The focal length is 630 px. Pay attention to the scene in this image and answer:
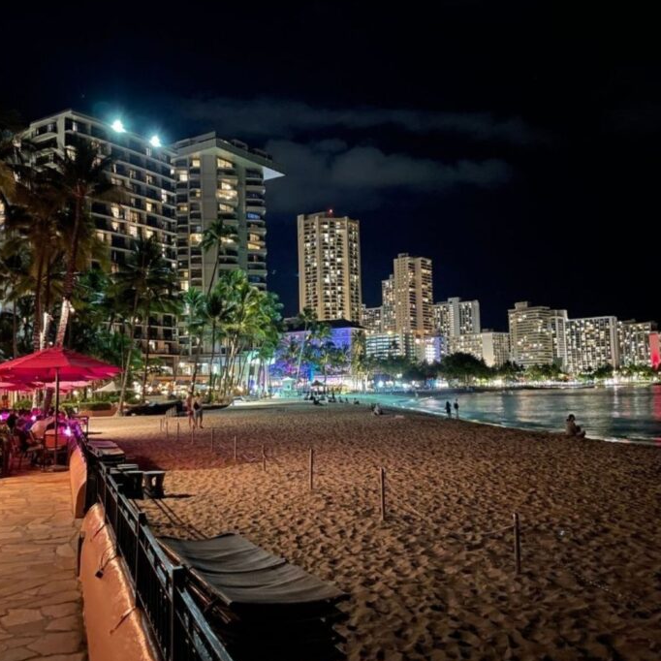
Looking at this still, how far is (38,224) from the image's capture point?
29.2 meters

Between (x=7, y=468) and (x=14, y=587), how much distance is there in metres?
9.21

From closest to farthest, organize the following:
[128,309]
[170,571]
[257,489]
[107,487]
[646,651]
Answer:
1. [170,571]
2. [646,651]
3. [107,487]
4. [257,489]
5. [128,309]

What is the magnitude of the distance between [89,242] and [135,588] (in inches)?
1137

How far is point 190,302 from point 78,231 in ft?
168

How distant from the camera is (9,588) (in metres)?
6.09

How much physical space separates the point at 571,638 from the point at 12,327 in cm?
7142

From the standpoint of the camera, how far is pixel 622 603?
6.32 metres

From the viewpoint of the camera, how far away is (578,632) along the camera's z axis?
5.62m

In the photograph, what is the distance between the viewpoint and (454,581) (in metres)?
7.01

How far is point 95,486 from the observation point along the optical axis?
8375 mm

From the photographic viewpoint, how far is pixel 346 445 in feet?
73.0

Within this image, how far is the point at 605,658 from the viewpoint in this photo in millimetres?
5118

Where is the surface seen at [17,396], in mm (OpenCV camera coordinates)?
(-25362, 5393, 51171)

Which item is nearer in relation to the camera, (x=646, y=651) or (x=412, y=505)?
(x=646, y=651)

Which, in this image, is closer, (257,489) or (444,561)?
(444,561)

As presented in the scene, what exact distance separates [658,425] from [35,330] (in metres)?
36.3

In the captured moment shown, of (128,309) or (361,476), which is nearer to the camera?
(361,476)

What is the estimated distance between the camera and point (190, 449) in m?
21.4

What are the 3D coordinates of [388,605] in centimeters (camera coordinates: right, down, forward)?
(57, 274, 628)

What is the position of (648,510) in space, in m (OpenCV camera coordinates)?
(5.46, 3.08, 10.79)

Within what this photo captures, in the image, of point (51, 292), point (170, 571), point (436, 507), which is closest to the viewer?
point (170, 571)

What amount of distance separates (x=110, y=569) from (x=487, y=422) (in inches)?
1517
